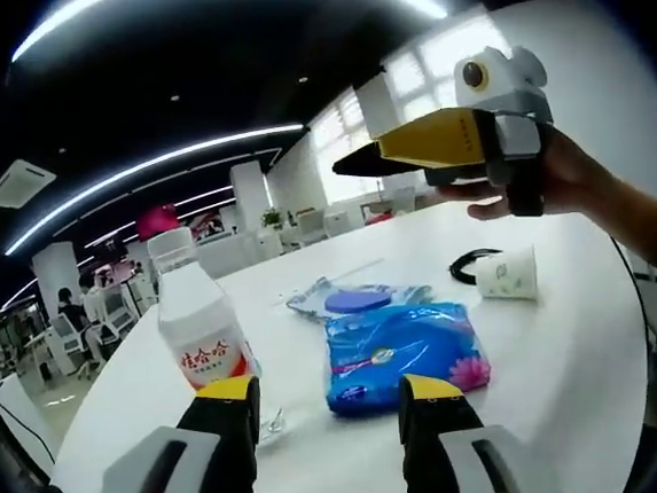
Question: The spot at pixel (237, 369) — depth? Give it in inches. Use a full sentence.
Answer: The camera sees the spot at pixel (237, 369) at a depth of 5.2 inches.

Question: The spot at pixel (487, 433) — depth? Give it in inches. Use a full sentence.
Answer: The camera sees the spot at pixel (487, 433) at a depth of 1.8 inches.

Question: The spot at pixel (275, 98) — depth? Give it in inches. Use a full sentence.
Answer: The camera sees the spot at pixel (275, 98) at a depth of 124.7 inches.

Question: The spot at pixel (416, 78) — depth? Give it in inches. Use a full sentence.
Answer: The camera sees the spot at pixel (416, 78) at a depth of 89.5 inches.

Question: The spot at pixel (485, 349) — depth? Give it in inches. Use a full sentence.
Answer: The camera sees the spot at pixel (485, 349) at a depth of 7.3 inches.

